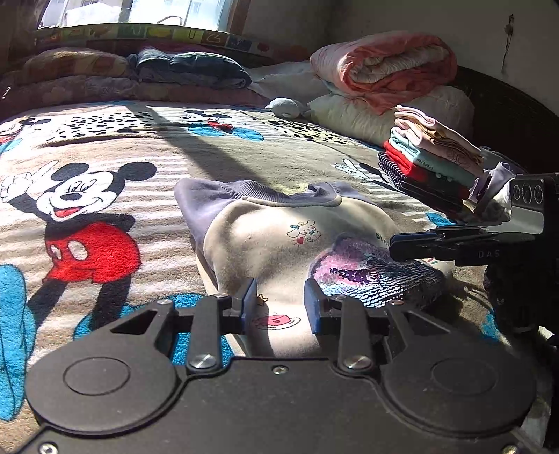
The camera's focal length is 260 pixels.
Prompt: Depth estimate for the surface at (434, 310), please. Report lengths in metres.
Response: 0.202 m.

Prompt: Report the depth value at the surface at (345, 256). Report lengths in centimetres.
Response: 19.9 cm.

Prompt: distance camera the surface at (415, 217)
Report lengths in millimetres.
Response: 392 mm.

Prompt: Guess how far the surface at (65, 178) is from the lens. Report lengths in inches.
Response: 9.8 in.

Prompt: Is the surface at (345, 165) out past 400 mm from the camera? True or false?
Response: True.

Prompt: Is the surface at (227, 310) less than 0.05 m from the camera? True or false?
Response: False.

